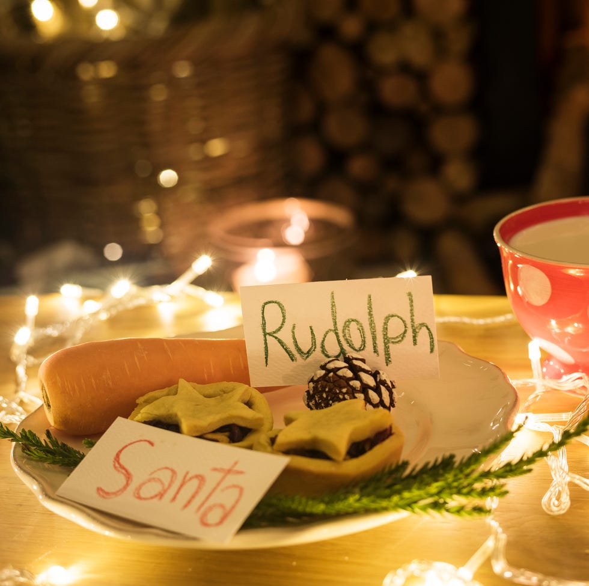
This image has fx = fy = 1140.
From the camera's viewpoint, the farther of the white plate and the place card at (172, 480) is the white plate.
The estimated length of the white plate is 218 mm.
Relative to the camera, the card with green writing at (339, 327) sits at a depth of 543 mm.
